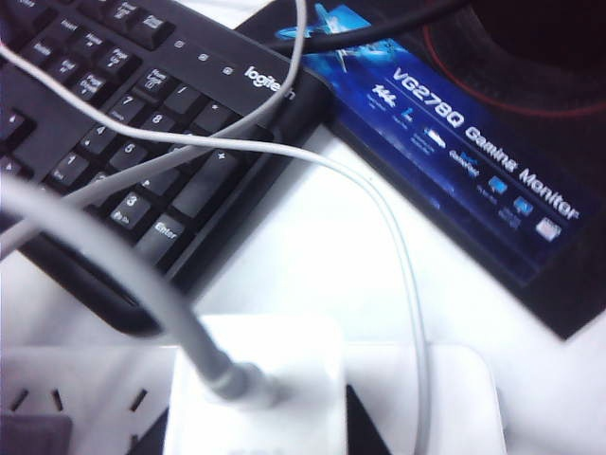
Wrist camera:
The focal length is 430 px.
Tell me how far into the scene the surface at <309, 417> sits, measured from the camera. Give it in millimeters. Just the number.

75

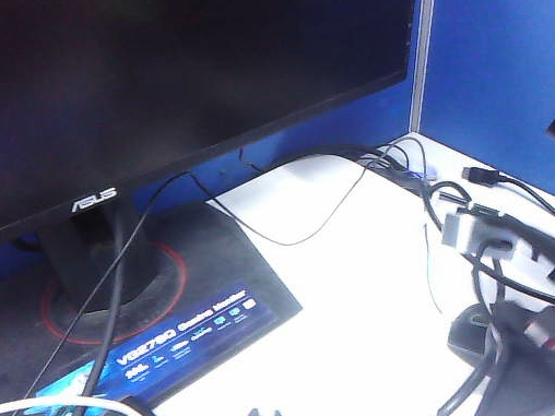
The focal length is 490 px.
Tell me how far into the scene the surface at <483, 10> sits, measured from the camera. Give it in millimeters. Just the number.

606

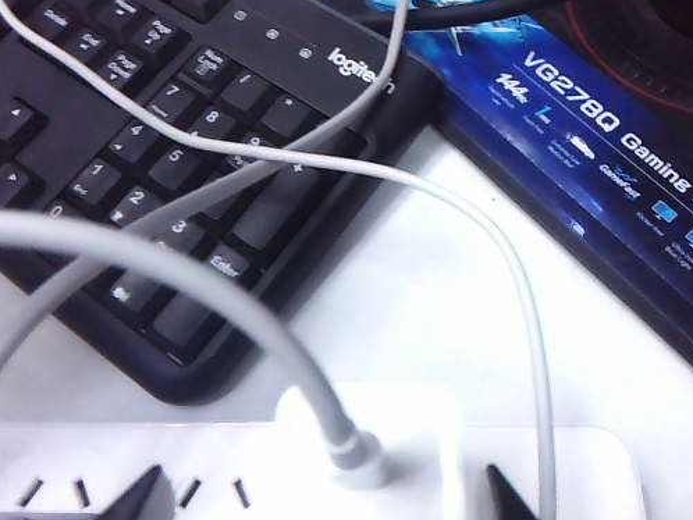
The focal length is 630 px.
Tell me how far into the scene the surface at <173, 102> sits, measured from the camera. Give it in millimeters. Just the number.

229

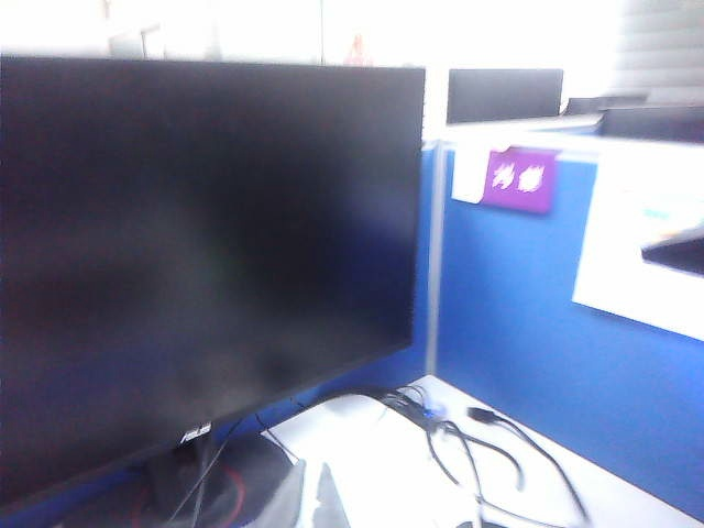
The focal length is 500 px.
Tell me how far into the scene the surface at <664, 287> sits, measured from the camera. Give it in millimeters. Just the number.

622

